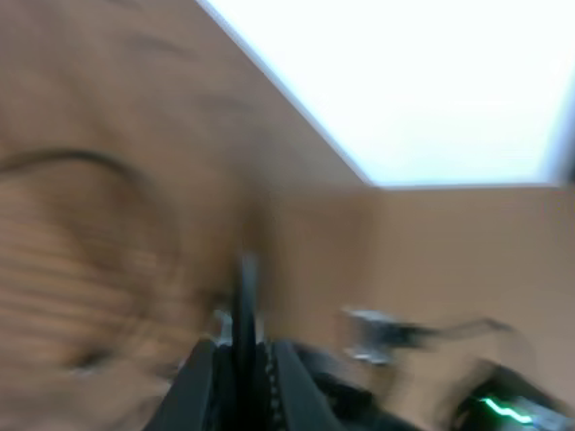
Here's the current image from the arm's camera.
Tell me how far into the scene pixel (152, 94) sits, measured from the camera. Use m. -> Around 0.386m
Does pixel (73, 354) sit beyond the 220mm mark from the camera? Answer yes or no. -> Yes
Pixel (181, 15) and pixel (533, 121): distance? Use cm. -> Around 54.3cm
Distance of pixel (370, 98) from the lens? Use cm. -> Around 64.3cm
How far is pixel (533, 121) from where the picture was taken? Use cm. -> Around 68.5cm
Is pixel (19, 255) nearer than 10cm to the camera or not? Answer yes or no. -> No
